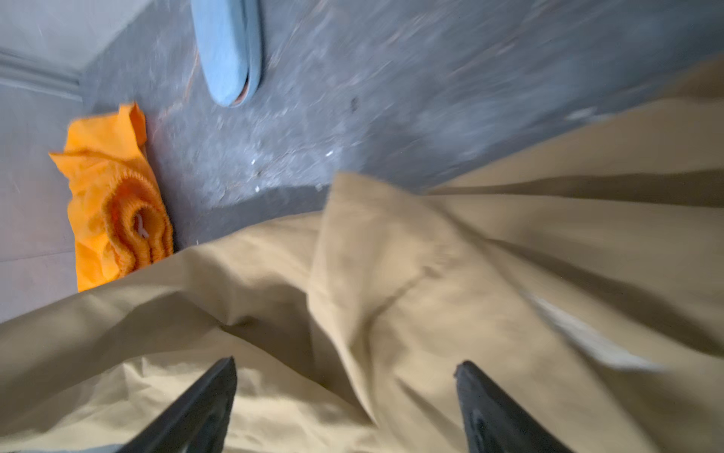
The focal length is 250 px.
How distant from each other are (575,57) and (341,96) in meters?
0.133

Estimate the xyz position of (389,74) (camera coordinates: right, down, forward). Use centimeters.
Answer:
(2.9, -9.5, 16.9)

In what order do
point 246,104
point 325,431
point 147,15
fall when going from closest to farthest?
point 325,431 < point 246,104 < point 147,15

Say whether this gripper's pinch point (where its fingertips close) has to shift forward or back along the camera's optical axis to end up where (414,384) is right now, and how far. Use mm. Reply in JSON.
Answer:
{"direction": "forward", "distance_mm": 46}

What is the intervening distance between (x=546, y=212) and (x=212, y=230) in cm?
29.8

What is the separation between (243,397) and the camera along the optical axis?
15.3cm

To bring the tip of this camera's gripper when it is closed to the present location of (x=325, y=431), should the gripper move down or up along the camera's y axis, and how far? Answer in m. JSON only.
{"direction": "down", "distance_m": 0.053}

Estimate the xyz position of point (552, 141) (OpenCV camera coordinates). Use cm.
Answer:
(10.8, -4.2, 13.2)

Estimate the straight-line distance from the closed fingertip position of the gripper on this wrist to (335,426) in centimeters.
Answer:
6.6

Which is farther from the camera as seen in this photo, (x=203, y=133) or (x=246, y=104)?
(x=203, y=133)

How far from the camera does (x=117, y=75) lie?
13.89 inches

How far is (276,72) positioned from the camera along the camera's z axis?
0.214 m

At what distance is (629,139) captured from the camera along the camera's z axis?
119 millimetres

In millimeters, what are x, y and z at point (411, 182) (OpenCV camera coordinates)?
(44, -28, 171)

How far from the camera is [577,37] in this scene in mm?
123

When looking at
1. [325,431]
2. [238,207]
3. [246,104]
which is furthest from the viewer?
[238,207]

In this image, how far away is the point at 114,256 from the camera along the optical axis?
332mm

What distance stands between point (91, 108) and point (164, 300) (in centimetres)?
39.9

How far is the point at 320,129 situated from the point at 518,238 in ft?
0.496

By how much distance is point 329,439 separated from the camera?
137mm

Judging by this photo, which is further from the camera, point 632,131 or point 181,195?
point 181,195

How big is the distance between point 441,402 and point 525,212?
10.2cm

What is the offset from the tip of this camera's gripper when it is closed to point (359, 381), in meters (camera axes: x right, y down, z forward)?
(0.008, 0.027, 0.041)

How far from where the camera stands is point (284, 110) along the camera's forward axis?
0.707 ft

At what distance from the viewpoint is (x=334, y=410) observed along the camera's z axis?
0.140 meters

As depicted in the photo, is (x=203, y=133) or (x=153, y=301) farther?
(x=203, y=133)

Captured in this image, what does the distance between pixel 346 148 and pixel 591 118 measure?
0.452 feet
